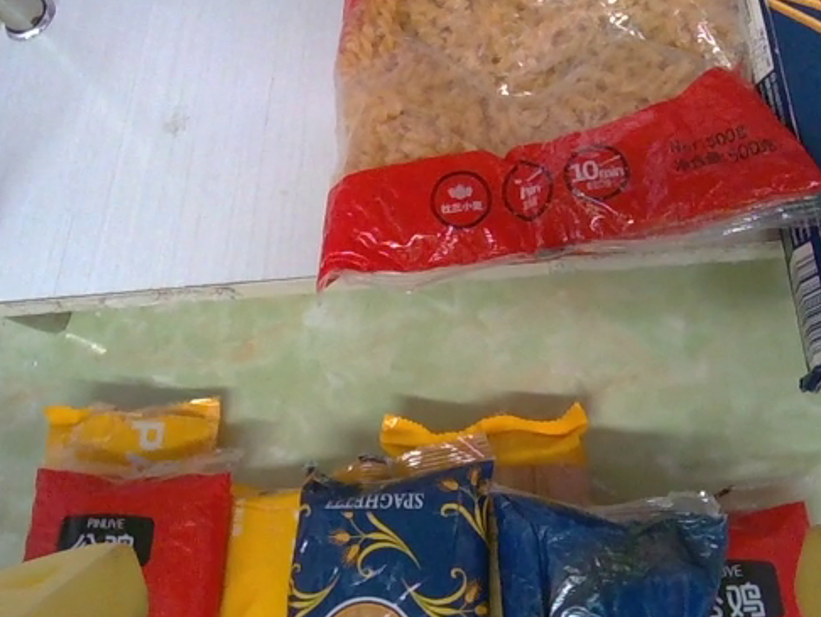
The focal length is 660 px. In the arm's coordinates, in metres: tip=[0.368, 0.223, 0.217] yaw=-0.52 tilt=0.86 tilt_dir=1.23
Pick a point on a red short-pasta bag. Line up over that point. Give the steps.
Red short-pasta bag: at (546, 97)
Spot straight below the gripper: (559, 579)
Gap right in the image ≈ 0.012 m
Gap up in the image ≈ 0.164 m
Image right, in the arm's axes = (cos(yaw), sin(yaw)) = (cos(-0.52), sin(-0.52)) = (0.868, -0.497)
Image up, in the arm's axes = (-sin(yaw), cos(yaw)) = (0.497, 0.868)
Move = gap right * image right + gap up * image up = 0.012 * (0.868, -0.497) + 0.164 * (0.497, 0.868) = (0.092, 0.136) m
Target = tip + move = (0.368, 0.223) + (0.092, 0.136) = (0.460, 0.359) m
Length of the move = sqrt(0.092^2 + 0.136^2) = 0.164 m
Lined up already (within 0.02 m)? 0.164 >= 0.02, so no
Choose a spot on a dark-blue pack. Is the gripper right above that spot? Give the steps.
Dark-blue pack: at (607, 599)
Spot straight below the gripper: (559, 579)
Gap right in the image ≈ 0.015 m
Gap up in the image ≈ -0.006 m
Image right, in the arm's axes = (cos(yaw), sin(yaw)) = (cos(-0.52), sin(-0.52)) = (0.868, -0.497)
Image up, in the arm's axes = (-sin(yaw), cos(yaw)) = (0.497, 0.868)
Move = gap right * image right + gap up * image up = 0.015 * (0.868, -0.497) + (-0.006) * (0.497, 0.868) = (0.010, -0.013) m
Target = tip + move = (0.368, 0.223) + (0.010, -0.013) = (0.378, 0.210) m
Length of the move = sqrt(0.010^2 + (-0.013)^2) = 0.016 m
Lined up (within 0.02 m)? 0.016 < 0.02, so yes
